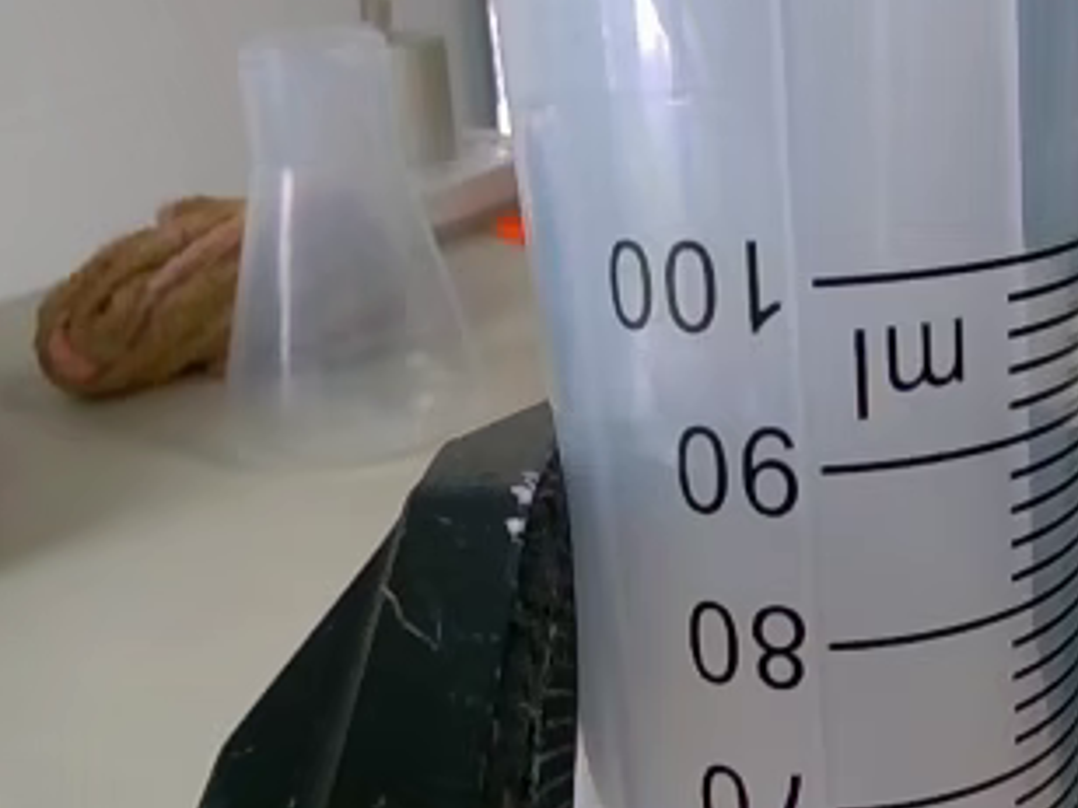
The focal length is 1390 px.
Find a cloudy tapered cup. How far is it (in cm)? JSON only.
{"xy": [327, 243], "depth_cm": 43.8}
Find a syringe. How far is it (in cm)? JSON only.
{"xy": [792, 365], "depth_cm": 7.6}
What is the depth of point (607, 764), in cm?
9.0
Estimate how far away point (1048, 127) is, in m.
0.08
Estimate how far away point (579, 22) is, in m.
0.08
